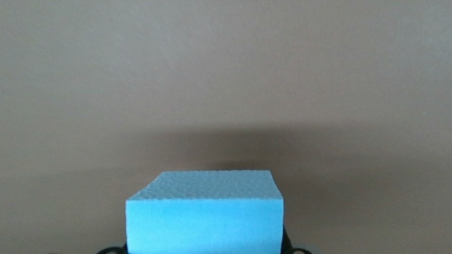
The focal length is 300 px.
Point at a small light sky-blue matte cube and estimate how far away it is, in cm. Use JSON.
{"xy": [209, 217], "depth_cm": 11.2}
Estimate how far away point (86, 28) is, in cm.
23.2
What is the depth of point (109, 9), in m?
0.231
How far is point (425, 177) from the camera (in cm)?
26.7
